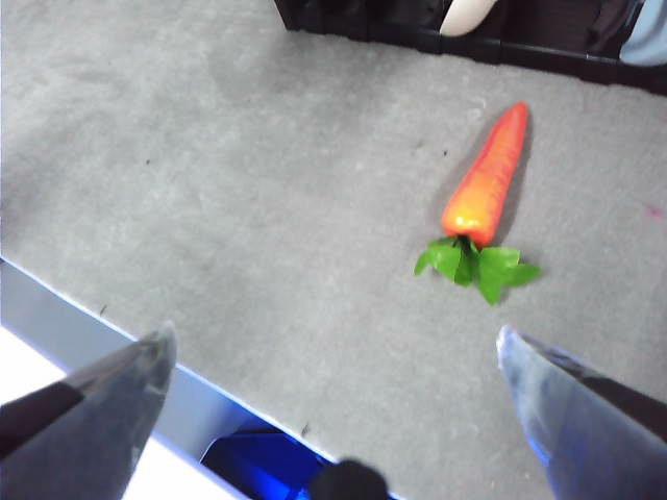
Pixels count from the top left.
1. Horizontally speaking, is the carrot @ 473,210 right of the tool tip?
Yes.
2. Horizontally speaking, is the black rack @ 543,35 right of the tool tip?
Yes.
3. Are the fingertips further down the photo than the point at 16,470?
No.
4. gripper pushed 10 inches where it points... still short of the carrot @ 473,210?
No.
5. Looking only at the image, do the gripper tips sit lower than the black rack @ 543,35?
Yes.
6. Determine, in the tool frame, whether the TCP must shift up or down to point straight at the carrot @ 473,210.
Down.
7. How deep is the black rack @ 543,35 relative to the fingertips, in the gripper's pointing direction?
0.344 meters.
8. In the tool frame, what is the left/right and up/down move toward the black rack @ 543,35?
Right 0.180 meters, up 0.097 meters.
